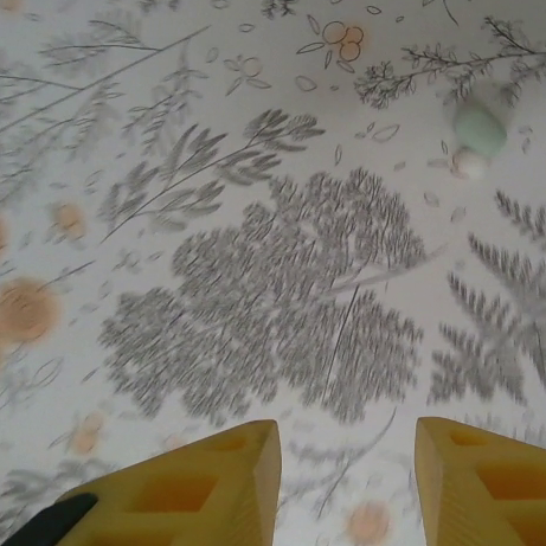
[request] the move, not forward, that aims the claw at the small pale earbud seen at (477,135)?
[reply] right by 5.3 cm, up by 4.1 cm
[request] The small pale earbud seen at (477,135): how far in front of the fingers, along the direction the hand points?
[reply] approximately 11.5 cm
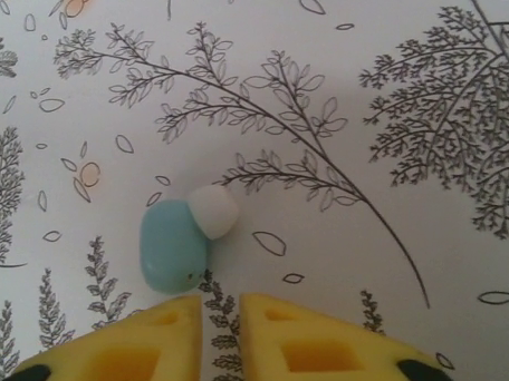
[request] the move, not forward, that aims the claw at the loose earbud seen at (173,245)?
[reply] left by 1.1 cm, up by 0.9 cm
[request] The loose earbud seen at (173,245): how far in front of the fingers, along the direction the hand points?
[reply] approximately 1.3 cm
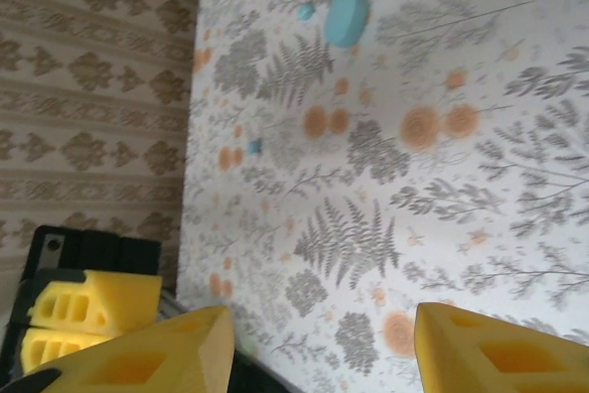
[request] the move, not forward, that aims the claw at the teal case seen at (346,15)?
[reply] right by 3.1 cm, up by 4.6 cm
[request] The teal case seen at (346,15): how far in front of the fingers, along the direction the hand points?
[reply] approximately 37.2 cm
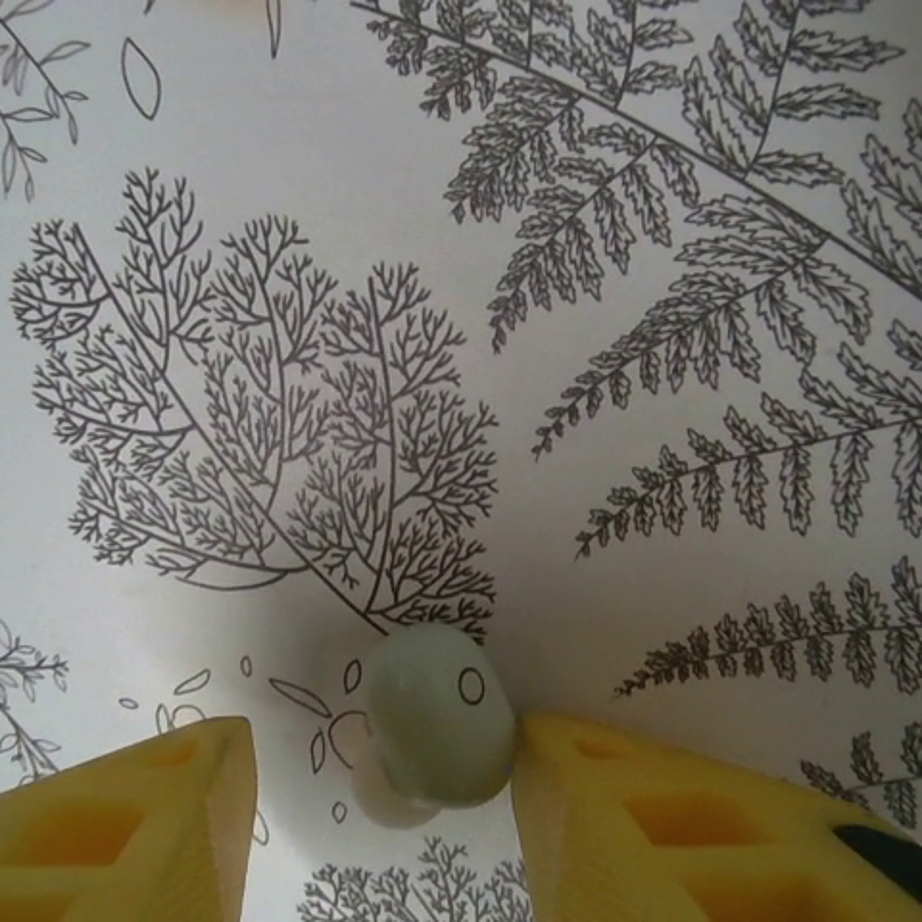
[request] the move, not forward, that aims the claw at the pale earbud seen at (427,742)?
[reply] right by 0.5 cm, up by 0.6 cm
